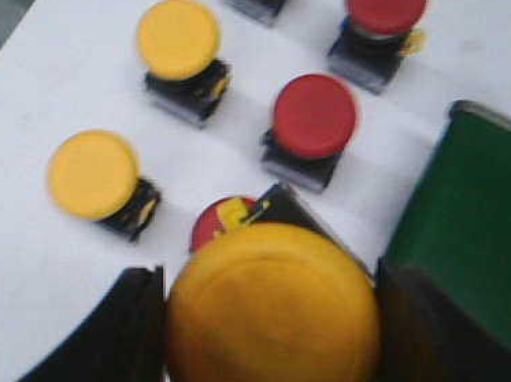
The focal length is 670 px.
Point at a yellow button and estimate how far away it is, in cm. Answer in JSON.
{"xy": [177, 32], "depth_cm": 30.1}
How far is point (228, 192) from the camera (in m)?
0.359
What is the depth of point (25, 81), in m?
0.374
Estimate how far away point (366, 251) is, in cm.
35.0
